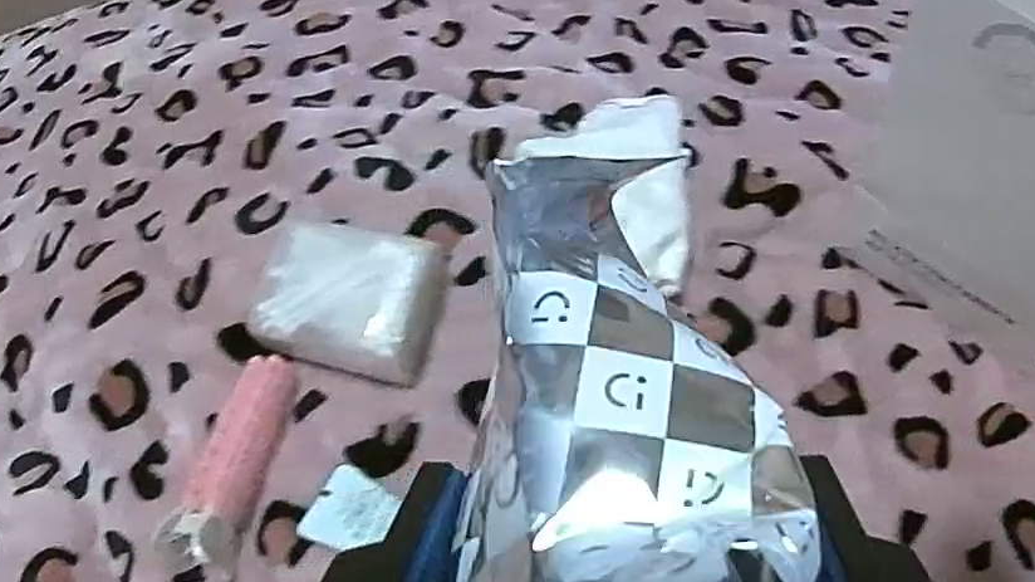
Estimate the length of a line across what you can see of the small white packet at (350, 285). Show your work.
Actual size ≈ 6.3 cm
Edge pixels: (331, 366), (365, 229)
Apparent size = √((365 - 331)² + (366 - 229)²) = 141 px
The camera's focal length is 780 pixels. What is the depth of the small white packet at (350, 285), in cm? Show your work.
Distance from the camera = focal length × actual size / apparent size = 780 × 6.3 / 141 = 34.9 cm
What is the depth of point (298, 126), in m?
0.44
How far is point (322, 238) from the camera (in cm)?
33.9
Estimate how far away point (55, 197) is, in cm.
41.1
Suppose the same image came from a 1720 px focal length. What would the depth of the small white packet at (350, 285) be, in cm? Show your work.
Distance from the camera = focal length × actual size / apparent size = 1720 × 6.3 / 141 = 76.9 cm
